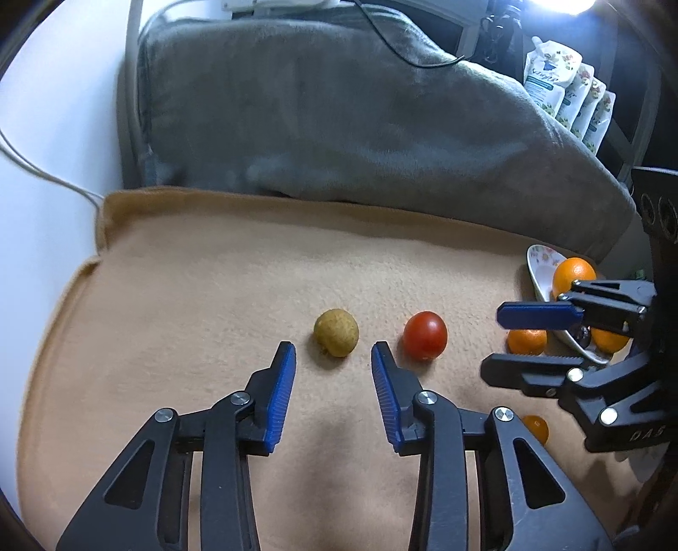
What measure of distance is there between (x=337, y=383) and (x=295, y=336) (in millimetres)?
40

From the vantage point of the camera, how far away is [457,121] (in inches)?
7.29

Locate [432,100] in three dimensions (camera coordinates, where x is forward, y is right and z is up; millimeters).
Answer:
(173, 85, 156)

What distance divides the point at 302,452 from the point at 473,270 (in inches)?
8.93

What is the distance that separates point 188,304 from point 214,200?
106mm

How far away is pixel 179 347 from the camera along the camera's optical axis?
0.455 feet

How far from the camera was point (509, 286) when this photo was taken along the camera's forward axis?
236 millimetres

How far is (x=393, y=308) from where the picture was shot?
0.192m

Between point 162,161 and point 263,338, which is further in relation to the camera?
point 162,161

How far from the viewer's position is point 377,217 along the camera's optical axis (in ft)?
0.828

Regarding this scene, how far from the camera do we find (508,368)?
96 mm

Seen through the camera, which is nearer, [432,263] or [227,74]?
[227,74]

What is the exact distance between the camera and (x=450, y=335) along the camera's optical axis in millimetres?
184

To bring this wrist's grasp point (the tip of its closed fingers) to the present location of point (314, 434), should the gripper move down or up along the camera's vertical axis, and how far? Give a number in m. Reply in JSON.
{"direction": "down", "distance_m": 0.047}

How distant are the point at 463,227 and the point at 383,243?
106 millimetres

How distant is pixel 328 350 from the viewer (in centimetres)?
15.1

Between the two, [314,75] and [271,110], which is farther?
[271,110]

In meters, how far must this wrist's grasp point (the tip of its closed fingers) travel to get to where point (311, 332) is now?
0.039

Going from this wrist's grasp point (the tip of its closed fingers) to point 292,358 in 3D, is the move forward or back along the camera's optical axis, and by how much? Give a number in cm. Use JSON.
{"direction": "back", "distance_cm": 2.2}

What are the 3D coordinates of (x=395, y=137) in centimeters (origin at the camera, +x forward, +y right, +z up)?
(19.4, 5.3, 12.3)

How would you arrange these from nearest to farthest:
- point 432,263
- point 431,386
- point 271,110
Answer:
point 431,386
point 271,110
point 432,263

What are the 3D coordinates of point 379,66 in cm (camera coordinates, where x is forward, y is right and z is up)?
(15.2, 3.6, 17.1)

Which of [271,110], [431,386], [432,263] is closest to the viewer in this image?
[431,386]

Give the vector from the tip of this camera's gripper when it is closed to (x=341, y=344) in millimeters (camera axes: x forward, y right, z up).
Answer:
(18, 5, -1)

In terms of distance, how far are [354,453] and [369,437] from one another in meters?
0.013

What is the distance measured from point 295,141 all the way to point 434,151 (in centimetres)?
12.5

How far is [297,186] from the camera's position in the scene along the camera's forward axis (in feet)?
0.744
